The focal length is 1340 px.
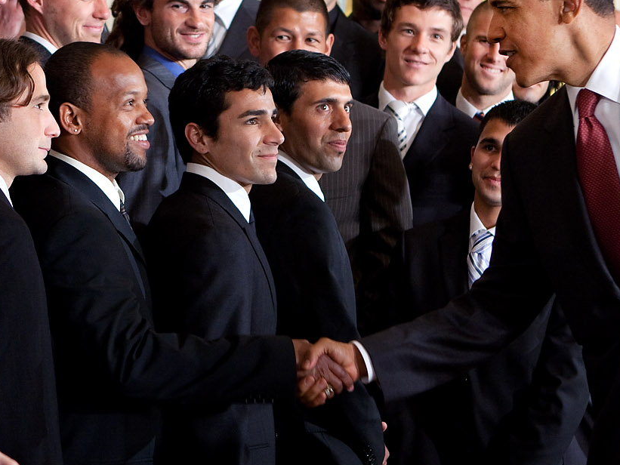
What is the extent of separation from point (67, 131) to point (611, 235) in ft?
3.74

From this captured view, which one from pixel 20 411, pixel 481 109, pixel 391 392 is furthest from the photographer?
pixel 481 109

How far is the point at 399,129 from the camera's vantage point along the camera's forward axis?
422 cm

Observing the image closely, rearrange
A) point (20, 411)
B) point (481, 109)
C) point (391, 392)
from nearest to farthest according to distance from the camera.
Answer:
point (20, 411)
point (391, 392)
point (481, 109)

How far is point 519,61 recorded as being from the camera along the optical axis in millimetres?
2753

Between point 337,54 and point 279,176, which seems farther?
point 337,54

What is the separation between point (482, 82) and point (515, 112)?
0.62m

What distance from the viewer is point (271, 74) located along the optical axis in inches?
140

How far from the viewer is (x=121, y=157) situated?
2.83 m

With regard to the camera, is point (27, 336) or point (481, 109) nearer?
point (27, 336)

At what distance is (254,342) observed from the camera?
2676 millimetres

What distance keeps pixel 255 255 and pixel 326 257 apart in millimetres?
245

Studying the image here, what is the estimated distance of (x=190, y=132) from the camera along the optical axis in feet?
10.2

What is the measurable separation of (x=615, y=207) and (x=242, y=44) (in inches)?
91.7

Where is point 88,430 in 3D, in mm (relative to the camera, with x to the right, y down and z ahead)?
(-439, 393, 2637)

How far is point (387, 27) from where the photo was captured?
4.51 metres

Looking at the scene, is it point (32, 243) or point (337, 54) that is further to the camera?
point (337, 54)

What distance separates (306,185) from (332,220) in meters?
0.22

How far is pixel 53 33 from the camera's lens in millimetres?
3536

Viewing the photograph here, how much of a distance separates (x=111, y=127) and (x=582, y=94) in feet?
3.20

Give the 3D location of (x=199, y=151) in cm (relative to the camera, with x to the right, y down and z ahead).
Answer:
(-26, -19, 308)

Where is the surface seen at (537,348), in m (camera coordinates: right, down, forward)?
(0.60, 0.31, 3.61)

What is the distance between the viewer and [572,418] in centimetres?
352
